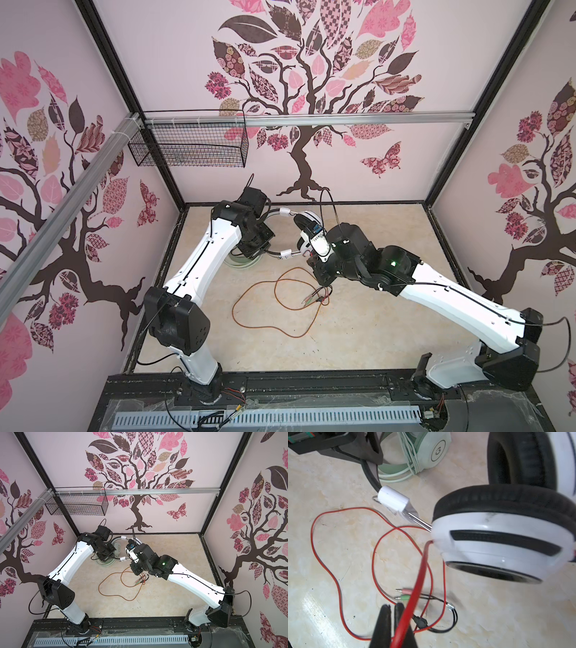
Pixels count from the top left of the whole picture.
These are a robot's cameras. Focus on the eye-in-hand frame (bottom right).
What's the distance from my viewpoint to the mint-green headphones located at [430, 446] (centimetres)? Roughly is fine. 37
Estimate the distance from the camera to the surface at [457, 465]. Answer in centimetres. Roughly is fine. 47
From the camera's point of view, is the surface at [386, 490] or the surface at [529, 613] farther away? surface at [529, 613]
Which has the lower depth value, the surface at [373, 530] or the surface at [556, 522]? surface at [556, 522]
how far away is the surface at [435, 612] from the camera in this shot
Answer in centimetres. Roughly is fine. 37
